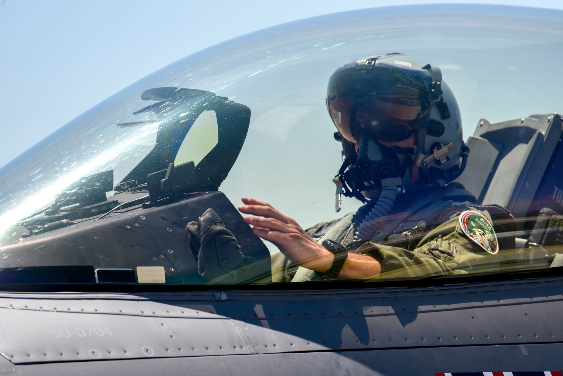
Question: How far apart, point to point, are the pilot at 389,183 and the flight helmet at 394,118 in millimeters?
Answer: 149 mm

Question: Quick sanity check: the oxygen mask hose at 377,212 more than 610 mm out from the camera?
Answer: Yes

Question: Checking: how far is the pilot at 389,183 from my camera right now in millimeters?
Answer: 1192 mm

